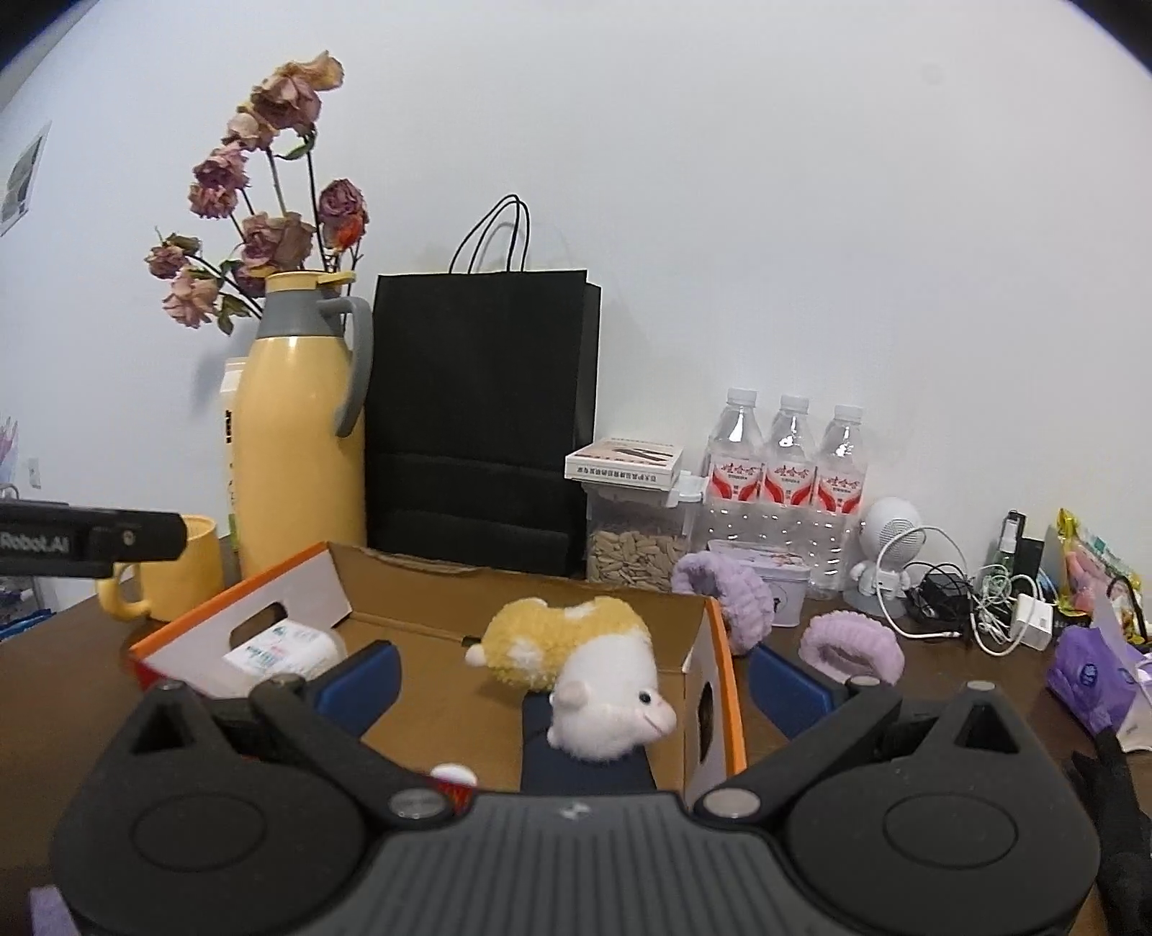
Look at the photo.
<question>To make the purple scrunchie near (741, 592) bump the plush toy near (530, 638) by a sideways shove, should the shove go leftward or rightward, as the camera sees it?
a. leftward
b. rightward</question>
<answer>a</answer>
<question>Is the plush toy's pixel column index in the image higher than the purple scrunchie's?
a. yes
b. no</question>
<answer>b</answer>
<question>Suppose the lens is sharp at the distance of the purple scrunchie. Is the plush hamster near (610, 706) blurry from being in front of the focus or behind the focus?
a. in front of the focus
b. behind the focus</question>
<answer>a</answer>
